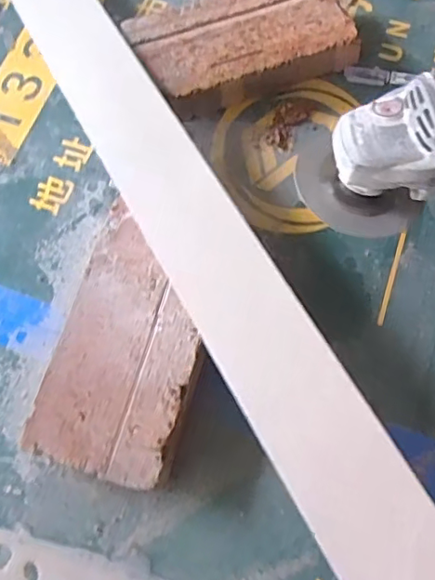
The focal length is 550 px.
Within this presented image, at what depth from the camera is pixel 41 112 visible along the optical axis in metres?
0.554

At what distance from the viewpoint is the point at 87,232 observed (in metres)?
0.520

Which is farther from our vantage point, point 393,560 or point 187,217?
point 187,217

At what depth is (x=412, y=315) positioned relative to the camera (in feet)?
1.539

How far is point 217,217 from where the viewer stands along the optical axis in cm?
43.5

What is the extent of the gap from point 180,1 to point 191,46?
110mm

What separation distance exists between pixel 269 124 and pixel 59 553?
0.400m

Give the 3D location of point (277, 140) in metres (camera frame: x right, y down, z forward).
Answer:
(0.060, -0.148, 0.519)

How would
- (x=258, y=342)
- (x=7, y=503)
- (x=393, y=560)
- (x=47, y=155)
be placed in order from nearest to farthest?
1. (x=393, y=560)
2. (x=258, y=342)
3. (x=7, y=503)
4. (x=47, y=155)

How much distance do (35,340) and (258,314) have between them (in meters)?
0.205

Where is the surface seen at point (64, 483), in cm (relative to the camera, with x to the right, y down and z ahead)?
(-11.6, 14.5, 47.3)

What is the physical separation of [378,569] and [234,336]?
17.1cm

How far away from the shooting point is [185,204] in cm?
44.1

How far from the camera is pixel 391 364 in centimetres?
46.2

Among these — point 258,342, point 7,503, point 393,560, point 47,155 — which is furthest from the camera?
point 47,155

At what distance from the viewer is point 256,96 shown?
0.537m

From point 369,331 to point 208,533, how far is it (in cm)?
19.9

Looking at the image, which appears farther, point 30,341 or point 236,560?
point 30,341

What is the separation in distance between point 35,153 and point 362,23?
14.33 inches

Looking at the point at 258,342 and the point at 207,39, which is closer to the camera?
the point at 258,342

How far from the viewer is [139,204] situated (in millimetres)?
453

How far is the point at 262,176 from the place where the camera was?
20.22 inches

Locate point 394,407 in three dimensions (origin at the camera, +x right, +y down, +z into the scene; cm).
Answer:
(14.6, 9.2, 45.6)
